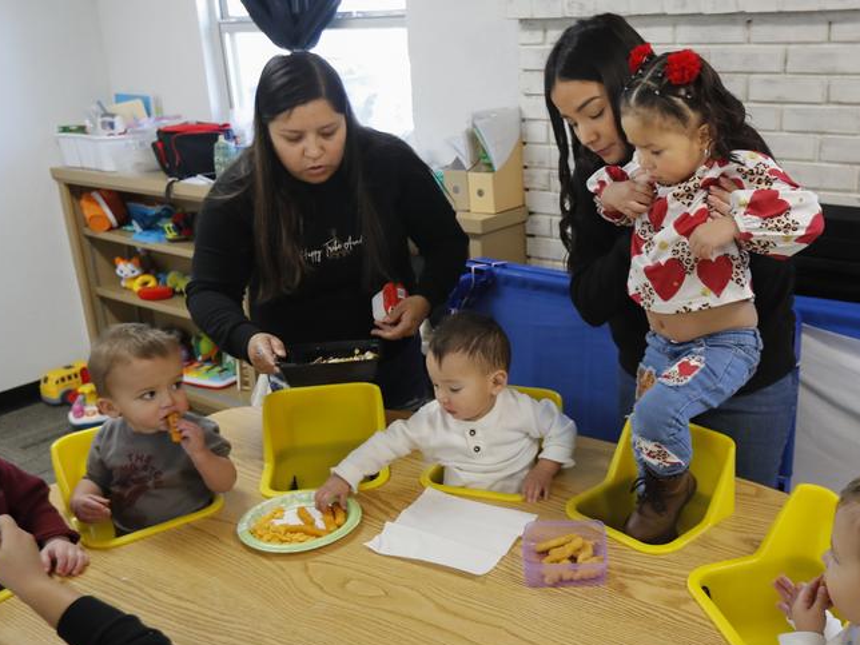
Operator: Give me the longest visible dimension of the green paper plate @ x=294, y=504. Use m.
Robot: 0.2 m.
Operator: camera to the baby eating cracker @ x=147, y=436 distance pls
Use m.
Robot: 1.8 m.
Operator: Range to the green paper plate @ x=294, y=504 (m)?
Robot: 1.9 m.
